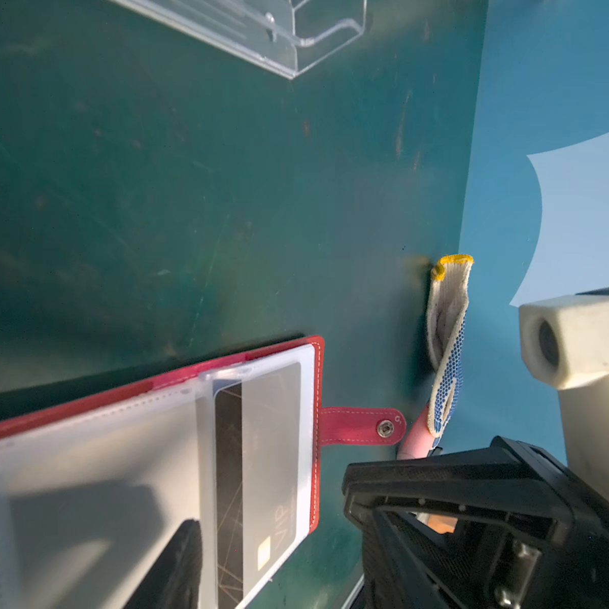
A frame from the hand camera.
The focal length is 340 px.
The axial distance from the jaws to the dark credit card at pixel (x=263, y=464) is 3.9 cm.
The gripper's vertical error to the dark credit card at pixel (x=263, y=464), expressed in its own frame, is 2.5 cm down.
